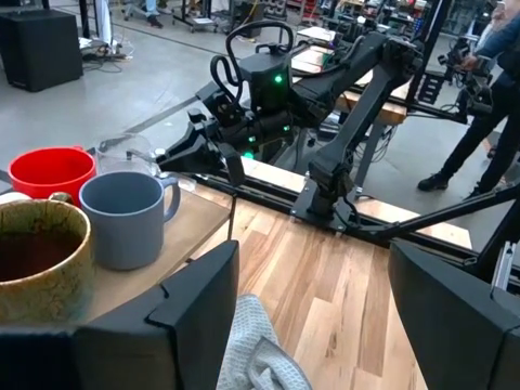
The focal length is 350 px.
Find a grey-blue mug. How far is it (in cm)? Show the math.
Location: (120, 195)
Edges: (123, 171), (147, 263)
Span in pixels = sqrt((147 - 123)^2 + (263 - 171)^2) = 95 px
Real span ≈ 11.3 cm
Distance from the camera = focal length * real span / span in pixels = 350 * 11.3 / 95 = 41.6 cm
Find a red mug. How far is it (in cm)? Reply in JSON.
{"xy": [51, 169], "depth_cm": 41.8}
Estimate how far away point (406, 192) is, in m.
2.63
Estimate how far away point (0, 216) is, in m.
0.30
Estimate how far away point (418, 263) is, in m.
0.09
